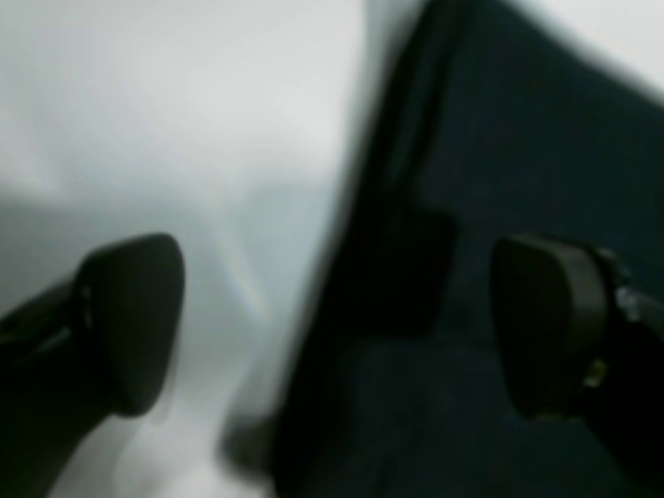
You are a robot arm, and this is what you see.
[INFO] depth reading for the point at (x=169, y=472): 121 mm
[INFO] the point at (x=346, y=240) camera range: 141 mm
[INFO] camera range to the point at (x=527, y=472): 128 mm
